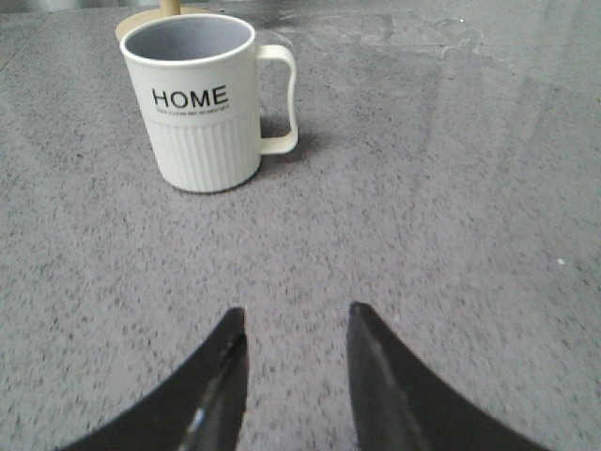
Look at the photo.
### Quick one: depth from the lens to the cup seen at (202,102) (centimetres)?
27.8 centimetres

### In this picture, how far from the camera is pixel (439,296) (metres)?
0.260 metres

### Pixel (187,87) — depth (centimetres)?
26.9 centimetres

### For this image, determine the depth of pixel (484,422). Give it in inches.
2.6 inches

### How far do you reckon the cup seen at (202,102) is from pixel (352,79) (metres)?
0.223 metres

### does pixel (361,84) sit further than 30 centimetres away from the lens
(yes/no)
Yes

